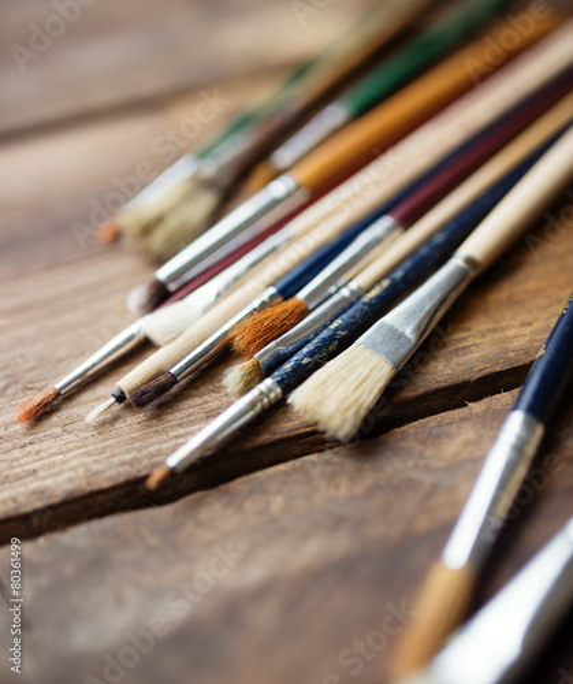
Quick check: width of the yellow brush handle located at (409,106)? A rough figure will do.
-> 1cm
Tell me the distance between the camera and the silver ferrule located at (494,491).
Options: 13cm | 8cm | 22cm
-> 22cm
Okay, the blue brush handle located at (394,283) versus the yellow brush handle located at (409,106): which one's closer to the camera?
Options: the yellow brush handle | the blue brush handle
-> the blue brush handle
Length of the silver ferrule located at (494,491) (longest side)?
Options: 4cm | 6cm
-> 4cm
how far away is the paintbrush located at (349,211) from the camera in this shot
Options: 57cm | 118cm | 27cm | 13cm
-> 27cm
